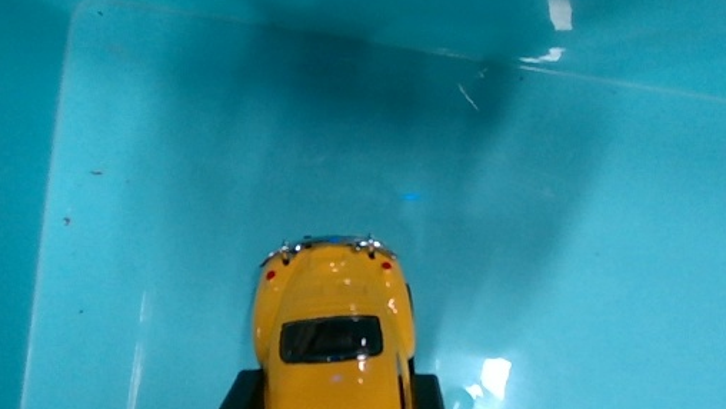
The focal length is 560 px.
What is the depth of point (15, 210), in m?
0.175
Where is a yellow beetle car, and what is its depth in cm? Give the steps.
Location: (335, 336)
Edges: (265, 391), (409, 389)
Span in pixels = √((409 - 265)² + (391 - 389)²) = 144 px
Actual span ≈ 3.5 cm
Distance = focal length · actual span / span in pixels = 560 · 3.5 / 144 = 13.6 cm
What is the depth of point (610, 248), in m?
0.172
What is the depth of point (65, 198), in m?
0.187
